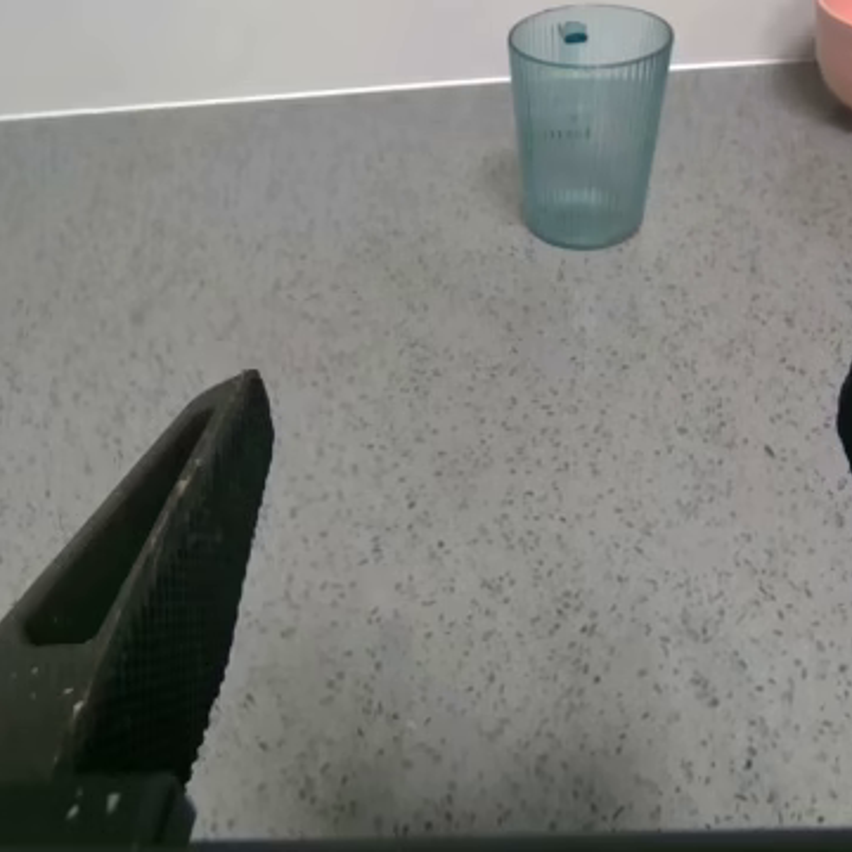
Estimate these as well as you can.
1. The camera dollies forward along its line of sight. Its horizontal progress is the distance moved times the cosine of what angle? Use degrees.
46 degrees
